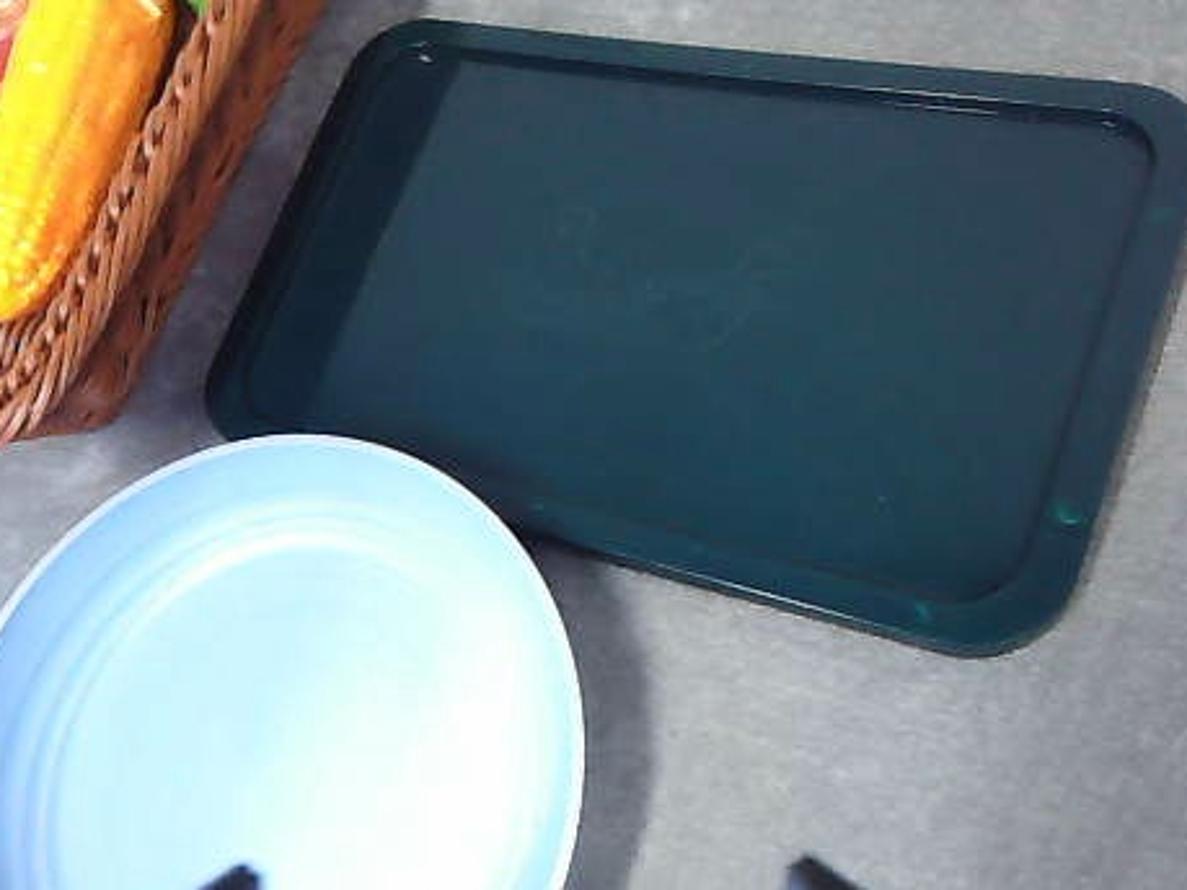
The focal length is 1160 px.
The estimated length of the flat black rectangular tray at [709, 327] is 27.0 cm.
